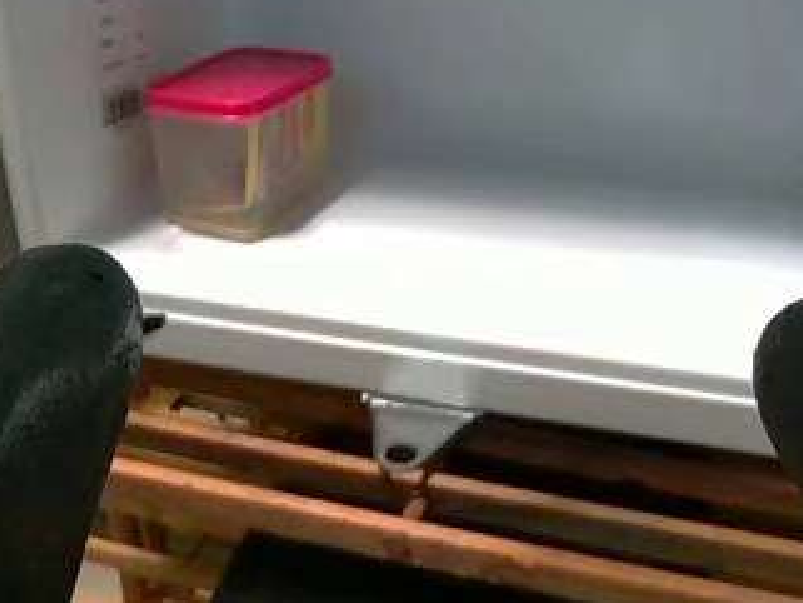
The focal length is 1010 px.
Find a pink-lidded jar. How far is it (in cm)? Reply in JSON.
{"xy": [241, 121], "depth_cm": 44.2}
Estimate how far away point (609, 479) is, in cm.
39.2
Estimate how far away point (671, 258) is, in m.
0.45
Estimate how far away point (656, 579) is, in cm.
32.8
